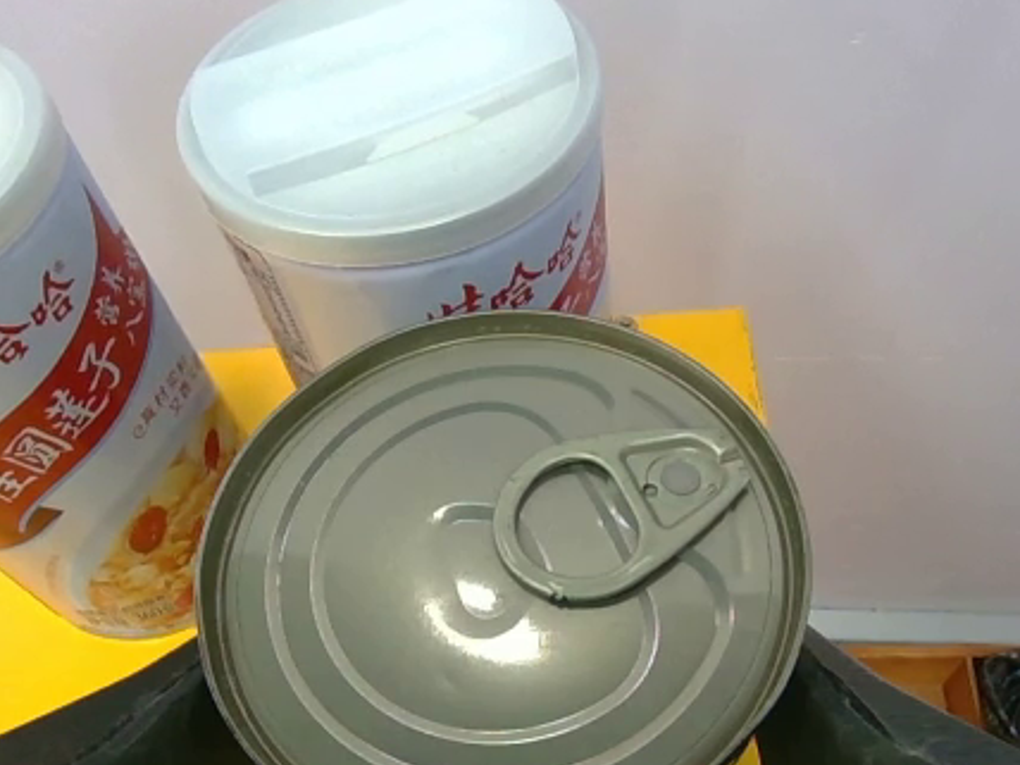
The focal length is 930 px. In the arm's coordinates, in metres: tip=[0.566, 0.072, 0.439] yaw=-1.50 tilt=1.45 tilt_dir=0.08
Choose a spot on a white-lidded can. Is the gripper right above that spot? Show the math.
White-lidded can: at (389, 134)
Where the gripper would land: (520, 630)
Gap right in the image ≈ -0.014 m
Gap up in the image ≈ 0.053 m
Image right, in the arm's axes = (cos(yaw), sin(yaw)) = (cos(-1.50), sin(-1.50)) = (0.071, -0.997)
Image up, in the arm's axes = (-sin(yaw), cos(yaw)) = (0.997, 0.071)
Move = gap right × image right + gap up × image up = -0.014 × (0.071, -0.997) + 0.053 × (0.997, 0.071) = (0.052, 0.018) m
New position = tip + move = (0.566, 0.072) + (0.052, 0.018) = (0.618, 0.090) m
Distance to move = √(0.052² + 0.018²) = 0.055 m
Lined up (within 0.02 m)? 0.055 ≥ 0.02, so no
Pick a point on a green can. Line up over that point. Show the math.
Green can: at (506, 561)
Where the gripper would land: (520, 630)
Gap right in the image ≈ 0.003 m
Gap up in the image ≈ -0.011 m (measured parallel to the ground, though from here the point appears above the landing spot)
Image right, in the arm's axes = (cos(yaw), sin(yaw)) = (cos(-1.50), sin(-1.50)) = (0.071, -0.997)
Image up, in the arm's axes = (-sin(yaw), cos(yaw)) = (0.997, 0.071)
Move = gap right × image right + gap up × image up = 0.003 × (0.071, -0.997) + (-0.011) × (0.997, 0.071) = (-0.011, -0.004) m
New position = tip + move = (0.566, 0.072) + (-0.011, -0.004) = (0.555, 0.068) m
Distance to move = √((-0.011)² + (-0.004)²) = 0.012 m
Already lined up (within 0.02 m)? 0.012 < 0.02, so yes
